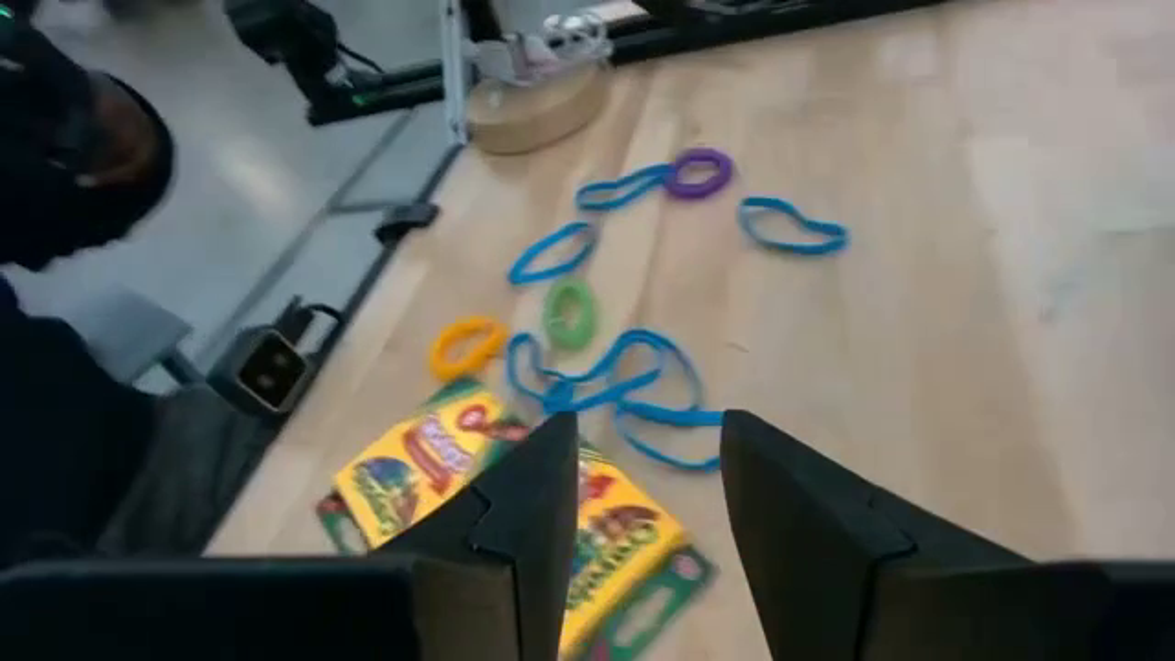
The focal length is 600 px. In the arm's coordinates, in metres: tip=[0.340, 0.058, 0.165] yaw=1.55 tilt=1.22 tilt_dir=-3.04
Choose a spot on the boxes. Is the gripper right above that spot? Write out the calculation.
Boxes: pixel (621, 544)
Going straight down, the gripper lands: below the image
Offset right in the image ≈ -0.044 m
Offset up in the image ≈ 0.063 m
Image right, in the arm's axes = (cos(yaw), sin(yaw)) = (cos(1.55), sin(1.55)) = (0.021, 1.000)
Image up, in the arm's axes = (-sin(yaw), cos(yaw)) = (-1.000, 0.021)
Move = offset right × image right + offset up × image up = -0.044 × (0.021, 1.000) + 0.063 × (-1.000, 0.021) = (-0.064, -0.043) m
Target = tip + move = (0.340, 0.058) + (-0.064, -0.043) = (0.276, 0.015) m
Distance to move = √((-0.064)² + (-0.043)²) = 0.077 m
Lined up (within 0.02 m)? 0.077 ≥ 0.02, so no
